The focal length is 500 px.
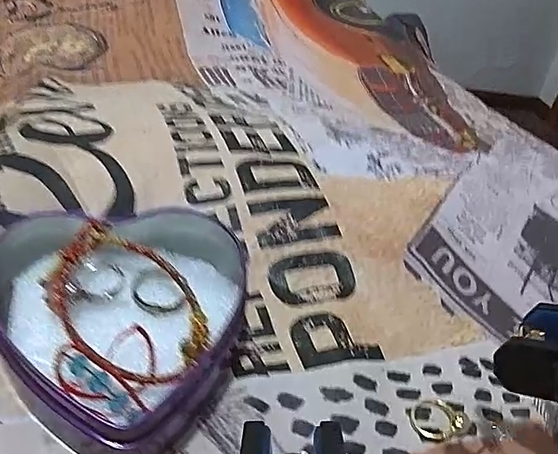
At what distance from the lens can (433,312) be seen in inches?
9.43

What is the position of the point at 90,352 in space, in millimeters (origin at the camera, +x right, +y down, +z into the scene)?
(-62, 39, 151)

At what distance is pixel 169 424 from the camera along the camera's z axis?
0.153 meters

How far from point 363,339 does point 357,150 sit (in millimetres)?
138

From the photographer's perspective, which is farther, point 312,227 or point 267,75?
point 267,75

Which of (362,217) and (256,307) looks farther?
(362,217)

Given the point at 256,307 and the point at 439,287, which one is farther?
the point at 439,287

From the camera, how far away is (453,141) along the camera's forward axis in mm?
465

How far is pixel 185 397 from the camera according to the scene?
0.155 metres

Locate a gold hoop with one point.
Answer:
(434, 420)

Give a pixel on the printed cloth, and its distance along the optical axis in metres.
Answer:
(376, 178), 0.292 metres

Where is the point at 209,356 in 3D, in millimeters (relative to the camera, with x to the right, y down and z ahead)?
(-23, 42, 160)

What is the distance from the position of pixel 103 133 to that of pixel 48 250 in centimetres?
10.3

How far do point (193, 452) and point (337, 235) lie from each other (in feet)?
0.423

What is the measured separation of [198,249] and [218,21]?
19.08 inches

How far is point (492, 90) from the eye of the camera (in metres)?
1.976

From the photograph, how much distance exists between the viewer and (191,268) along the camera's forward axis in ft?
0.641

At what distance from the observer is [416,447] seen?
18.2 cm

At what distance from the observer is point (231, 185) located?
10.04 inches
